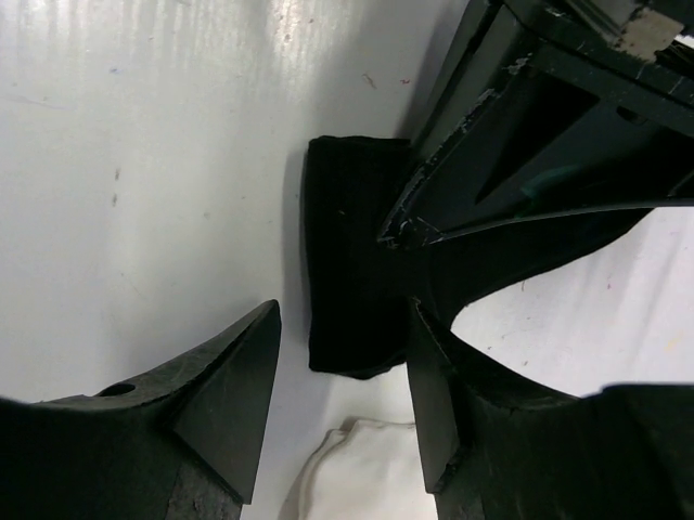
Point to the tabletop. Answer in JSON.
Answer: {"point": [141, 164]}
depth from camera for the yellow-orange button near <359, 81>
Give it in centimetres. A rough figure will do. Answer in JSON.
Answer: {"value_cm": null}
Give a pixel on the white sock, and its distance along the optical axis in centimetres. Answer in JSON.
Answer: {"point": [358, 471], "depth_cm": 20}
